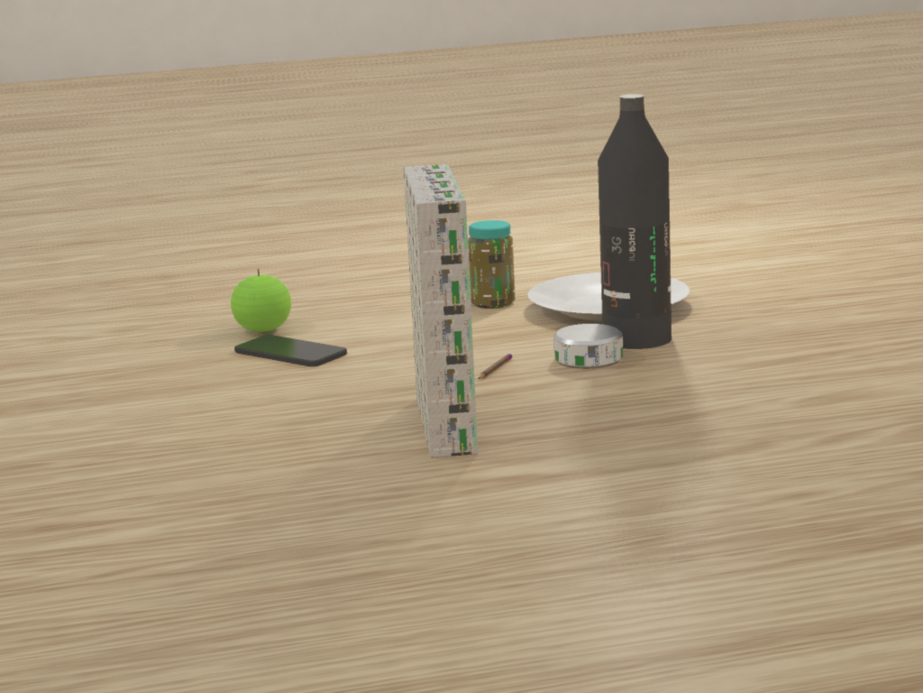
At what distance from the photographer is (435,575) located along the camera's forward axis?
5.373 ft

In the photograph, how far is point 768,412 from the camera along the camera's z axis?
2024 millimetres

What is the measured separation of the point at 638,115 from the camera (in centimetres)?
223.0

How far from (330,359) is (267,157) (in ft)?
4.886

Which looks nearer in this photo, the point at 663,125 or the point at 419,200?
the point at 419,200

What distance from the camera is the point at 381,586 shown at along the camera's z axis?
161.9 cm

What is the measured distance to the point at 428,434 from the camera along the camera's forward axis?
1942mm

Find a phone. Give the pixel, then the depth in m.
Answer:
(290, 350), 2.323 m

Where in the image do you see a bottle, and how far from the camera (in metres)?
[635, 230], 2.240 metres

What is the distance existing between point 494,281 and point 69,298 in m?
0.647

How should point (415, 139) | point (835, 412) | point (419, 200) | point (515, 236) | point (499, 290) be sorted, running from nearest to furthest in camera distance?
point (419, 200)
point (835, 412)
point (499, 290)
point (515, 236)
point (415, 139)

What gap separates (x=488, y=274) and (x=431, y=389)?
1.936ft

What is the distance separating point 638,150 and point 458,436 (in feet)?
1.620

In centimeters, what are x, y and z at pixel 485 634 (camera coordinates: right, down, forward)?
(2.0, 23.9, 151.5)

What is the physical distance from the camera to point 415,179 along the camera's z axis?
198.2 cm

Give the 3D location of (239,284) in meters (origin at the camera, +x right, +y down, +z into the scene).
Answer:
(-0.296, -0.082, 2.427)

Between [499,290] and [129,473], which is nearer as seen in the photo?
[129,473]

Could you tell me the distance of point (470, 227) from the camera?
2.484 meters

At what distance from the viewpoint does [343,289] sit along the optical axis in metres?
2.645
